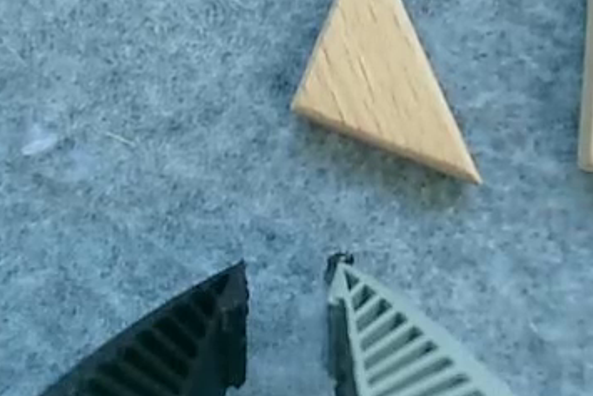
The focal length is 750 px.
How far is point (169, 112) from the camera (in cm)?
14.3
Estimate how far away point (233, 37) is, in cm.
14.3
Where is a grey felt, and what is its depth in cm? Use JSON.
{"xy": [25, 49], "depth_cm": 14.8}
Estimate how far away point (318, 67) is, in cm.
13.0
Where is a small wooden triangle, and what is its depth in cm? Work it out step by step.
Position in the image: (369, 86)
Edge pixels: (295, 111), (425, 53)
Span in the image = √((425 − 295)² + (111 − 53)²) = 142 px
Physical span ≈ 2.4 cm
Depth = focal length × physical span ÷ span in the image = 750 × 2.4 ÷ 142 = 12.7 cm
